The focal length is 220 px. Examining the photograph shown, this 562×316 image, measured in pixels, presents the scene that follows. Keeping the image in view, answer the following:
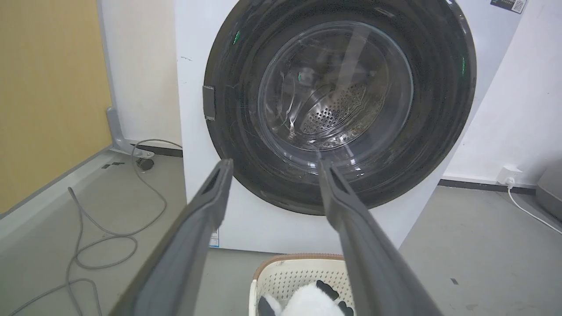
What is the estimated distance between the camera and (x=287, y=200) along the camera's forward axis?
50.2cm

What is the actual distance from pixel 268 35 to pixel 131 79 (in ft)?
2.847

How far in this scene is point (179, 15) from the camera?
359mm

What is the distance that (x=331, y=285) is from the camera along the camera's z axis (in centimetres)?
54.4

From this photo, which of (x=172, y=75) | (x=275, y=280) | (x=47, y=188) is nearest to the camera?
(x=275, y=280)

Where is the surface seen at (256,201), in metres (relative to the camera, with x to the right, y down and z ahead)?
(-0.058, 0.122, 0.548)

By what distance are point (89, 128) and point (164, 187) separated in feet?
1.252

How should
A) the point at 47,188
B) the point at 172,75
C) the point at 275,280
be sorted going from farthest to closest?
the point at 172,75
the point at 47,188
the point at 275,280

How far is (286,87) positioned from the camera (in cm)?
45.7

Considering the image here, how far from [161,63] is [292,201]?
0.826 m

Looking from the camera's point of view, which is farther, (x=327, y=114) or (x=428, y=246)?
(x=428, y=246)

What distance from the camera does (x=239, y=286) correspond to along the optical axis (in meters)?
0.574

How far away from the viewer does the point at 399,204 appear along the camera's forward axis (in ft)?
1.808

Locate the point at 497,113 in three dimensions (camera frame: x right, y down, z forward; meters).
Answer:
(1.033, -0.189, 0.968)

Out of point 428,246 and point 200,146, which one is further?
point 428,246

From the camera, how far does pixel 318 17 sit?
348 mm

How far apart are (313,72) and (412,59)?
0.596 feet

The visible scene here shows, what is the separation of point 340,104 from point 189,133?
0.334 meters

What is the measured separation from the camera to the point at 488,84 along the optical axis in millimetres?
403

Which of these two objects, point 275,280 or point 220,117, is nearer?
point 220,117

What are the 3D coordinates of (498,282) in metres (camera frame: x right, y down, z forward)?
(0.724, 0.427, 0.658)

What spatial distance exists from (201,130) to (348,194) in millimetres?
423

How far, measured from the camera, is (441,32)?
13.06 inches
